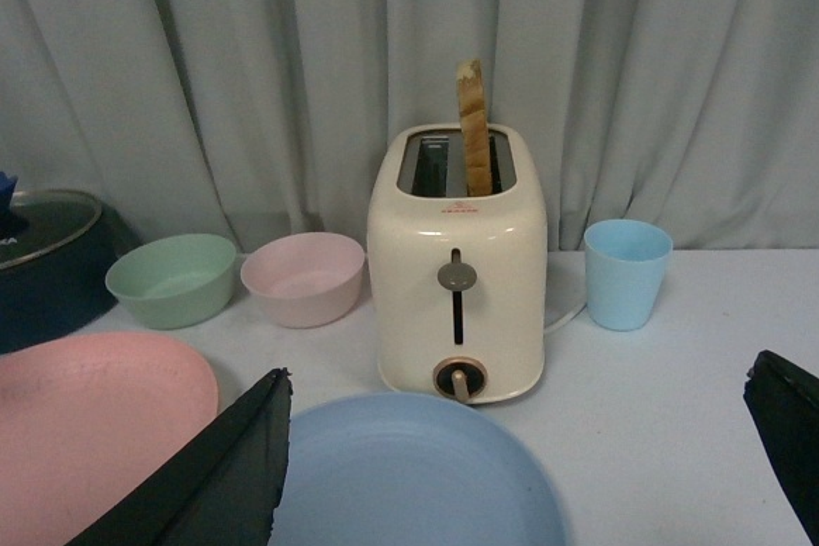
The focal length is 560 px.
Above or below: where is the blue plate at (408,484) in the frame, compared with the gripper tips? The blue plate at (408,484) appears below the gripper tips in the frame.
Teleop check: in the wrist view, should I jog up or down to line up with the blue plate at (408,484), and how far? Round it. You need 25 centimeters down.
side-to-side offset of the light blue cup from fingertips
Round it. 14 centimeters to the right to line up with the light blue cup.
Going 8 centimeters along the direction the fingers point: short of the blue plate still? yes
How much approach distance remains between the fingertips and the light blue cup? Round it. The light blue cup is 32 centimeters ahead.
